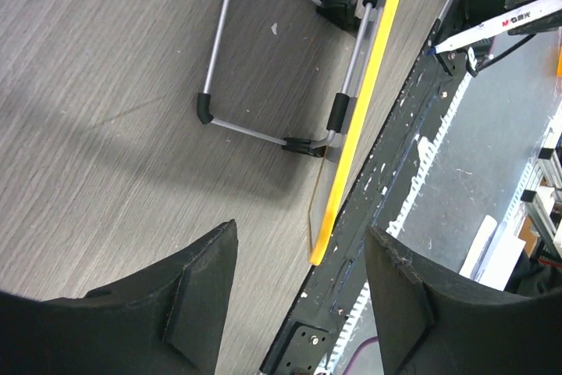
Tool tip moves 30 centimetres along its heading. Still short of the marker afterwards? Yes or no?
Answer: no
From the jaws, how far left or right is the marker? Reply in plain English.
Answer: Approximately 9.8 centimetres right.
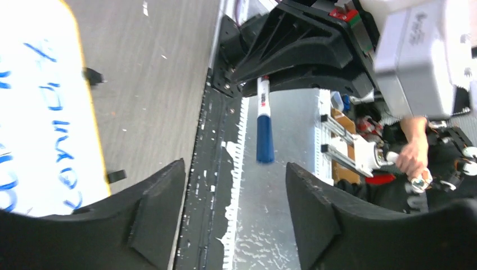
Tool tip moves 1 centimetre along its heading. Still short of the whiteboard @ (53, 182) afterwards? Yes or no?
Answer: yes
From the jaws, how far left or right is the whiteboard? Reply in plain English.
Answer: Approximately 16.0 centimetres left.
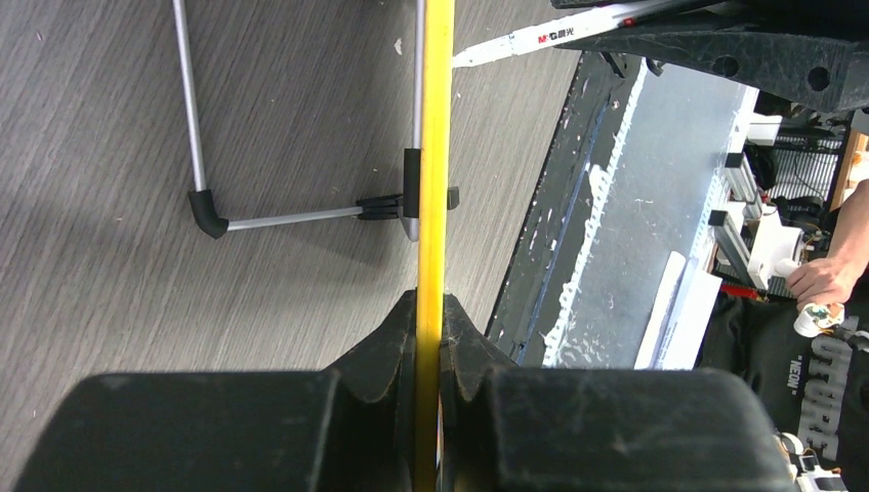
Tool tip moves 5 centimetres along its heading. Still short of the white marker afterwards? Yes or no?
Answer: yes
From the jaws, how far left or right is the white marker? Reply in plain English.
Answer: Approximately 3.8 centimetres right.
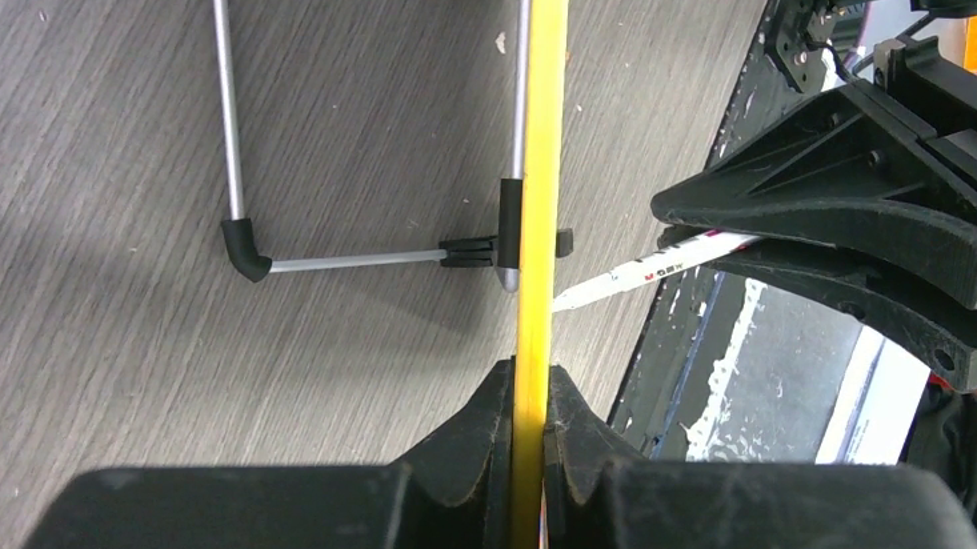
Tool tip moves 4 centimetres along its heading. Still short of the marker afterwards? Yes or no?
Answer: yes
From the jaws, how far left or right is the marker? Reply in plain English.
Answer: Approximately 6.8 centimetres right.
